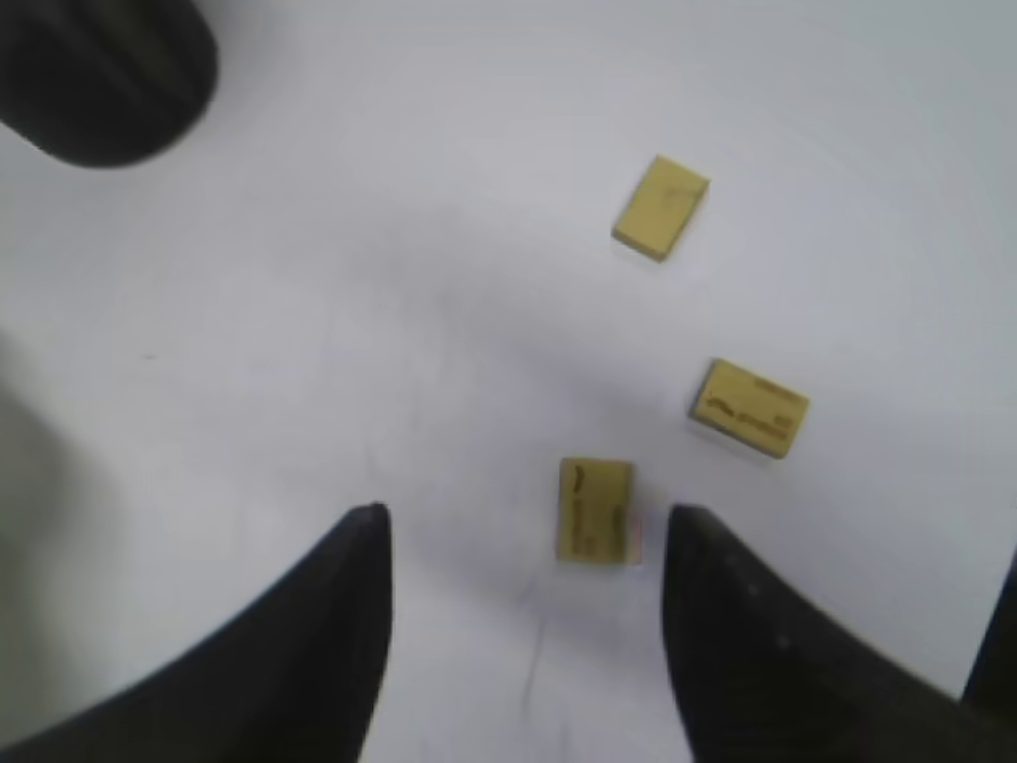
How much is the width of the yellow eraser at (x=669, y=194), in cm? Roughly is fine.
About 2 centimeters across.
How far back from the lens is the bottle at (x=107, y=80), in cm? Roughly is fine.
That's 25 centimeters.
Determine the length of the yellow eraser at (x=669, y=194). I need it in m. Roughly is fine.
That's around 0.03 meters.
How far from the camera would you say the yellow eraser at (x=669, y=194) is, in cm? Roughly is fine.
26 centimeters, roughly.
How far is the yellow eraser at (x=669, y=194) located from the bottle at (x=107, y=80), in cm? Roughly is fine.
Roughly 18 centimeters.
